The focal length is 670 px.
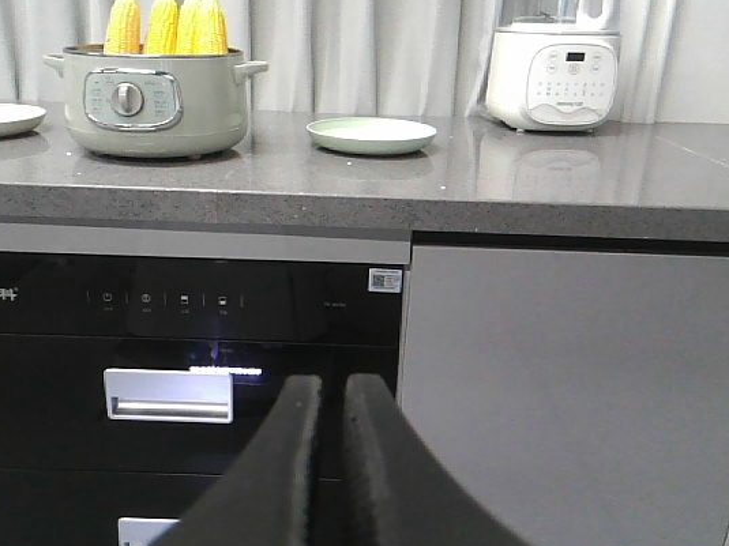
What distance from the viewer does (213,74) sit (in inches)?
33.55

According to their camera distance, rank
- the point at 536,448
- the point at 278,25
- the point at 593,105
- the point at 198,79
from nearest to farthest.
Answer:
the point at 198,79 < the point at 536,448 < the point at 593,105 < the point at 278,25

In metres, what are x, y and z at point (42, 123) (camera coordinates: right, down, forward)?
(-0.533, -0.249, 1.102)

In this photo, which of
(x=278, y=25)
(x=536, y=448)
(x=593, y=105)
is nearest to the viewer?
(x=536, y=448)

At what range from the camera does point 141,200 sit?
763 mm

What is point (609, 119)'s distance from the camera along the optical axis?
136.6 cm

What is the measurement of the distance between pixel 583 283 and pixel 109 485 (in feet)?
2.23

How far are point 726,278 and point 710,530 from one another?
1.242ft

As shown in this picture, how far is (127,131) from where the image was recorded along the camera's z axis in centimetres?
82.4

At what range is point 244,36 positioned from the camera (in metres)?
1.29

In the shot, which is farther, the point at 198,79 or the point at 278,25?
the point at 278,25

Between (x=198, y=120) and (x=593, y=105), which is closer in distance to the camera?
(x=198, y=120)

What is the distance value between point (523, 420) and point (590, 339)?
0.14 metres

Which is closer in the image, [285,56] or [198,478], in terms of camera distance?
[198,478]

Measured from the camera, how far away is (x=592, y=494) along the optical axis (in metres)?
0.94

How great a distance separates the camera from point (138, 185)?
768 mm

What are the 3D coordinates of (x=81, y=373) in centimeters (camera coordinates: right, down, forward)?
(-36.4, 13.0, 86.2)

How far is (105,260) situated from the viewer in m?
0.80

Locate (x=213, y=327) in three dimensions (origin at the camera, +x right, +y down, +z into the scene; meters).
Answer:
(-0.189, 0.068, 0.839)

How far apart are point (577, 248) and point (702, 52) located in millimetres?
762

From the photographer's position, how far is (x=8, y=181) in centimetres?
76.6

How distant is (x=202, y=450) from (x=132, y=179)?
37.4 cm

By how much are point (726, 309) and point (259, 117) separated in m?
0.82
